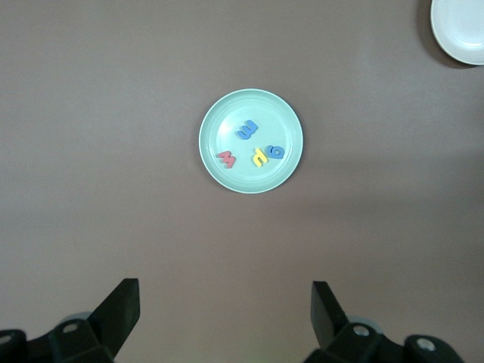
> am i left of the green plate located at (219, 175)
No
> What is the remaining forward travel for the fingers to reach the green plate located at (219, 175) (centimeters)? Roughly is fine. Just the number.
43
